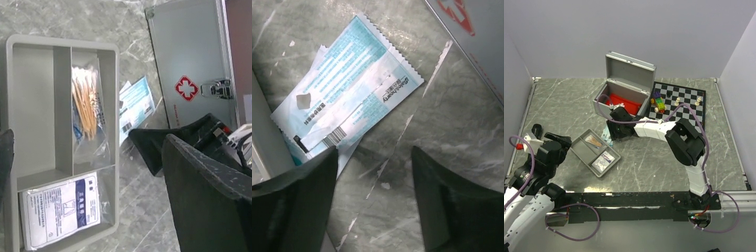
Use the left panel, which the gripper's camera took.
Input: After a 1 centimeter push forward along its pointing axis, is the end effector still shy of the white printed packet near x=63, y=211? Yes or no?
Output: Yes.
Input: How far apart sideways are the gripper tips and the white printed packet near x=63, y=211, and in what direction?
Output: 3.5 centimeters to the left.
